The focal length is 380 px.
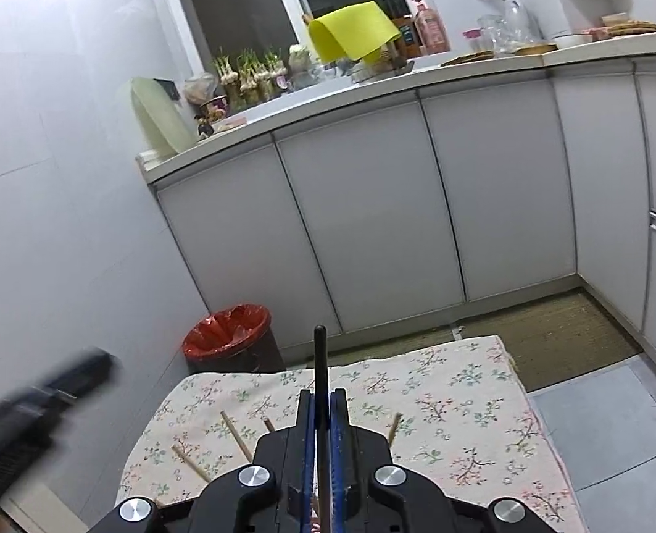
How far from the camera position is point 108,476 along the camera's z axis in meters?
0.575

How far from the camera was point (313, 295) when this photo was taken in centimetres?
113.7

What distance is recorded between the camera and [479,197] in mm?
989

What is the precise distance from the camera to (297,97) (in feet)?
4.735

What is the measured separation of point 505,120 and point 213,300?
1.015 meters

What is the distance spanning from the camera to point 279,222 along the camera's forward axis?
105.9 centimetres

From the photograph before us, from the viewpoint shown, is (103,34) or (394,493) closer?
(394,493)

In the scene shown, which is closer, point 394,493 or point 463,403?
point 394,493

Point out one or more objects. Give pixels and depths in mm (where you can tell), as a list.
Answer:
- floral cloth (479, 417): 435 mm
- red-lined bin (232, 331)
- dark chopstick (321, 362)

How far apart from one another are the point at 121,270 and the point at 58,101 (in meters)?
0.467

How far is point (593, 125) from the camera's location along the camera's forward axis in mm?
715

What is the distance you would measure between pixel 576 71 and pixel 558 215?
1.454 ft

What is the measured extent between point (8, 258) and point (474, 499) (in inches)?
31.68

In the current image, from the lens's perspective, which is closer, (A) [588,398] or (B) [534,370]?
(A) [588,398]

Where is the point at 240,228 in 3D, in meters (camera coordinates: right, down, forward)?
(-0.248, -0.112, 1.072)

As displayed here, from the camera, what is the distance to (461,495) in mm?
344

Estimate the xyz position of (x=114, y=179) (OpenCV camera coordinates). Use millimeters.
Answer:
(-555, -242, 871)

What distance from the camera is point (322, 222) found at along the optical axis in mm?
1052
